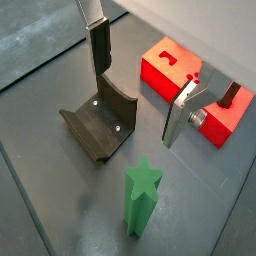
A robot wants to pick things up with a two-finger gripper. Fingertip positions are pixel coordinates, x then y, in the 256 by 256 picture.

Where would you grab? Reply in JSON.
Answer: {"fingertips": [[115, 182], [165, 203]]}

